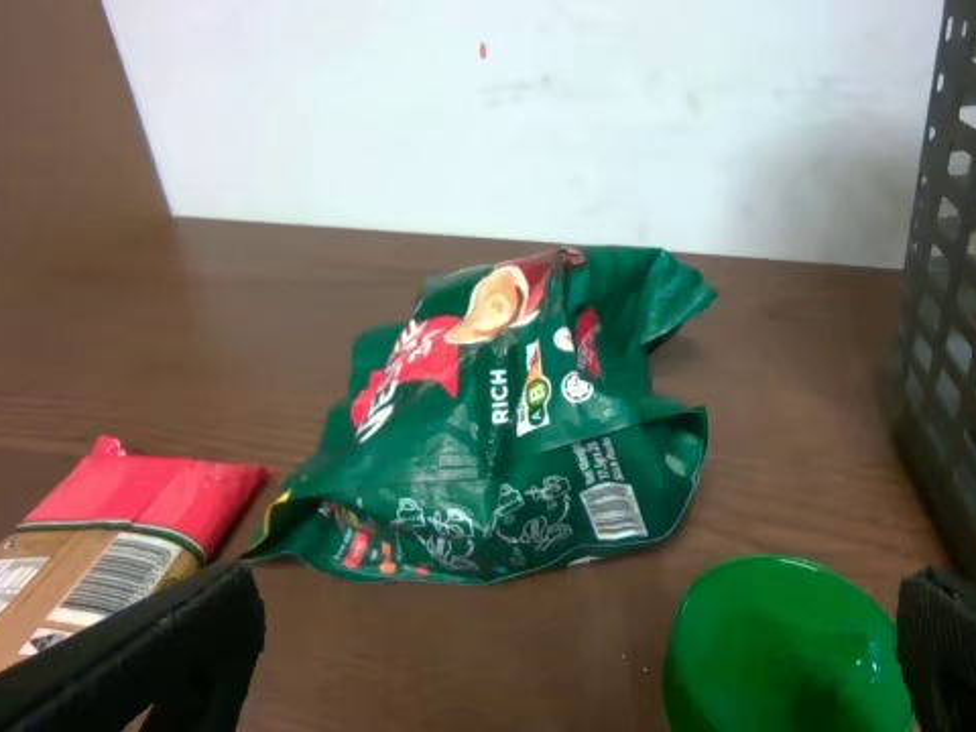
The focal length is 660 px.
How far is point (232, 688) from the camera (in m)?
0.091
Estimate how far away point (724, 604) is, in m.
0.194
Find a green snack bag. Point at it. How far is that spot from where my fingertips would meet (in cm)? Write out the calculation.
Where the fingertips would meet: at (571, 601), depth ≈ 9.5 cm
Green snack bag: at (503, 466), depth ≈ 27.1 cm
Ahead = object depth - fingertip depth = 27.1 - 9.5 = 17.6 cm
Right of the fingertips ≈ -3.0 cm
Down from the fingertips ≈ 0.7 cm
Total distance = √(ahead² + right² + down²) = √(17.6² + (-3.0)² + 0.7²) = 17.9 cm
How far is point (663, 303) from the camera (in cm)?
38.7
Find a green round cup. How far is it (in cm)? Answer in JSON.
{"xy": [783, 663], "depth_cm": 18.0}
